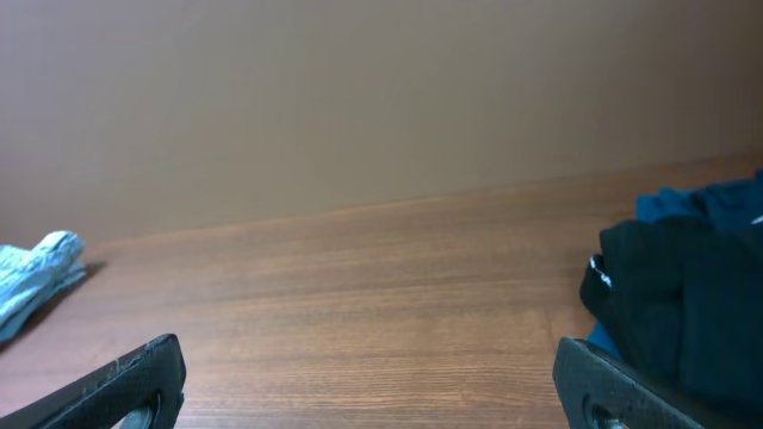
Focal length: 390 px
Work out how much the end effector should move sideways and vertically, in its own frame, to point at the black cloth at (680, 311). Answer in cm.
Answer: It's 22.3cm right and 11.3cm down in the gripper's frame.
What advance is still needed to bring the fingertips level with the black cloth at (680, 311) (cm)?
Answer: 15.8cm from the fingertips.
